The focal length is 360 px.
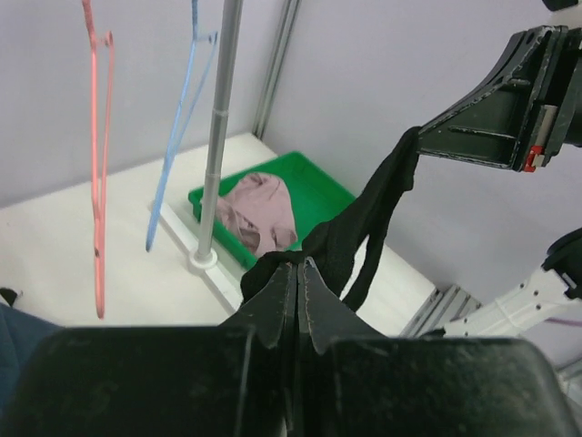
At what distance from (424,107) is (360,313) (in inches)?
18.51

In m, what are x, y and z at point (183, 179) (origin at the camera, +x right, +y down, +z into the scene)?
(-0.280, -0.098, 0.883)

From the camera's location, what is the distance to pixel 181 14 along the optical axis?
0.710m

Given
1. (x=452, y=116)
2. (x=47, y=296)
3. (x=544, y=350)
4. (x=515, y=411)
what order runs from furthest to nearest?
(x=544, y=350) → (x=47, y=296) → (x=452, y=116) → (x=515, y=411)

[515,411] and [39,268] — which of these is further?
[39,268]

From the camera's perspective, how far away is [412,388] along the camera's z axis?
0.031 metres

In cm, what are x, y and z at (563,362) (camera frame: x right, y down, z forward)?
(60.3, 32.4, 79.2)

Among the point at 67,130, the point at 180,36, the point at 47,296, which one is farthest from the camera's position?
the point at 180,36

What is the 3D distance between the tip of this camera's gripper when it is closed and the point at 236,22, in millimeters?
341

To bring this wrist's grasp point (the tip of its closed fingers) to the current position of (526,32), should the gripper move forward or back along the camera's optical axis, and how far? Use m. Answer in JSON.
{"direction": "forward", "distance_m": 0.112}

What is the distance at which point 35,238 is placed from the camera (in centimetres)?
66.3

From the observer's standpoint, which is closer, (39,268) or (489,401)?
(489,401)

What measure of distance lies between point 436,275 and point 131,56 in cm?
85.4

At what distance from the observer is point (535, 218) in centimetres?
71.9

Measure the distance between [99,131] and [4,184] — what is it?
0.199 meters

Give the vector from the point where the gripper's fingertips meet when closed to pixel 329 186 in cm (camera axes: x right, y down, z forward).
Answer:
(9.2, -10.9, 82.5)

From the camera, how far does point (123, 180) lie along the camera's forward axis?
82.6cm

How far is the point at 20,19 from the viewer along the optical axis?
1.731 ft

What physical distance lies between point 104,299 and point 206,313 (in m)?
0.180

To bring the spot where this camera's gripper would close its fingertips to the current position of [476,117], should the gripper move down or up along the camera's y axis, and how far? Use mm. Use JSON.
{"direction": "up", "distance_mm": 98}

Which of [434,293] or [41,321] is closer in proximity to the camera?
[41,321]

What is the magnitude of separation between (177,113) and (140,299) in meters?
0.443

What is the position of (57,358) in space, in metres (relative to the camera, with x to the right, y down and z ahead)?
(-0.022, 0.013, 0.033)

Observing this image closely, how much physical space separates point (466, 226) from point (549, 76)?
625 millimetres

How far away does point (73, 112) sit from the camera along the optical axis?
67.6 cm

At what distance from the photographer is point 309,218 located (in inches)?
36.10

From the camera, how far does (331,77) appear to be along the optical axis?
2.963 feet
